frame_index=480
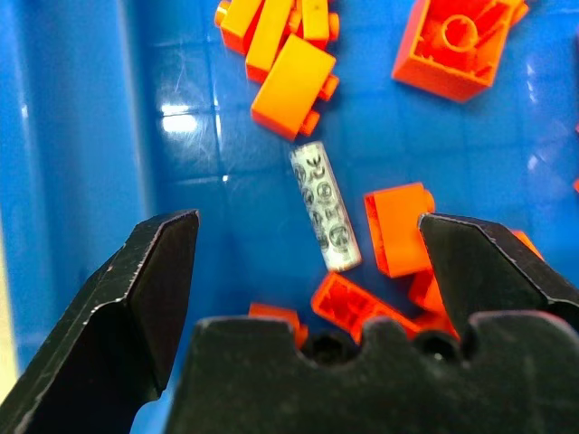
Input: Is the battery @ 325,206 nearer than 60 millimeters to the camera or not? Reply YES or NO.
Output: NO
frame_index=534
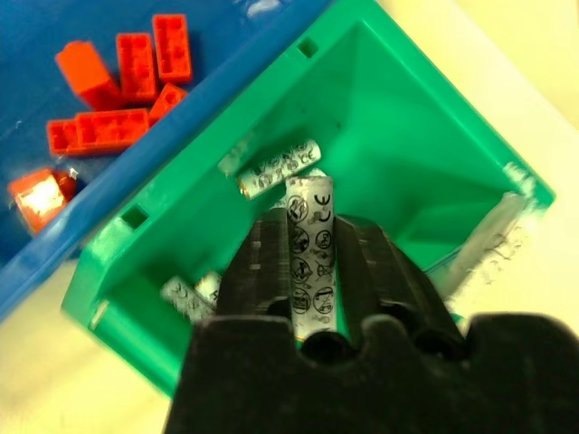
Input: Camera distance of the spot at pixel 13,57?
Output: 180 millimeters
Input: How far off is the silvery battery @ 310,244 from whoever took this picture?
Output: 110 millimeters
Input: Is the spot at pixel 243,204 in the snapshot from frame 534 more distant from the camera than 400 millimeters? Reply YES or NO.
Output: NO
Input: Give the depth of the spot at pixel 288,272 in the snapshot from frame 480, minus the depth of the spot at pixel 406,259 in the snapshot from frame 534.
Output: 57 millimeters
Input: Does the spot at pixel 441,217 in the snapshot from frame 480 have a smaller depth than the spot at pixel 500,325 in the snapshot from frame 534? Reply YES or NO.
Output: NO
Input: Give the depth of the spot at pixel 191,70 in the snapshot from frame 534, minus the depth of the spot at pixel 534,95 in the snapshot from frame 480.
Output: 45 millimeters
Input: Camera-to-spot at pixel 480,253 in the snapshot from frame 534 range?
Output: 126 millimeters
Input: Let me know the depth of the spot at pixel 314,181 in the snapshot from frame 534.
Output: 111 millimeters
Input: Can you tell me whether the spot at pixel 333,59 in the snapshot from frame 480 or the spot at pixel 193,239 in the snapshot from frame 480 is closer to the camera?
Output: the spot at pixel 193,239 in the snapshot from frame 480
